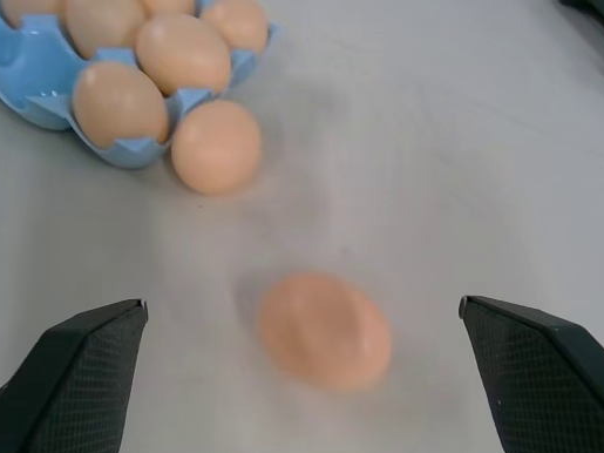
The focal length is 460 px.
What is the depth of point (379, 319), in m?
0.179
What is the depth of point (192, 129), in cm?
20.9
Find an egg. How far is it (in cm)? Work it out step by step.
Pixel: (119, 105)
Edge pixels: (73, 108), (161, 98)
Size in pixels = sqrt((161 - 73)**2 + (108 - 98)**2) = 89 px
Real size ~ 3.9 cm
Depth = focal length * real size / size in pixels = 460 * 3.9 / 89 = 20.2 cm
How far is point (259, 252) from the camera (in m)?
0.211
